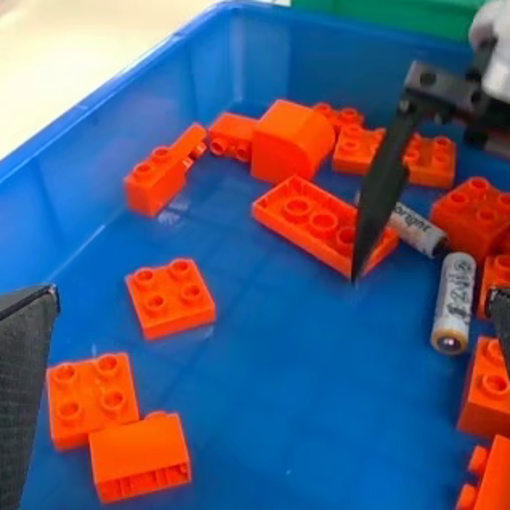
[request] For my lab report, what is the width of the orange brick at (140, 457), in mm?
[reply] ~30 millimeters
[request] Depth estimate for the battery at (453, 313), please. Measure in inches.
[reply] ~9.4 inches
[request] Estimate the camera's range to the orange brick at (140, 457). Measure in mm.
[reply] ~203 millimeters
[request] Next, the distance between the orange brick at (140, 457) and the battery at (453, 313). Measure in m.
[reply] ~0.127 meters
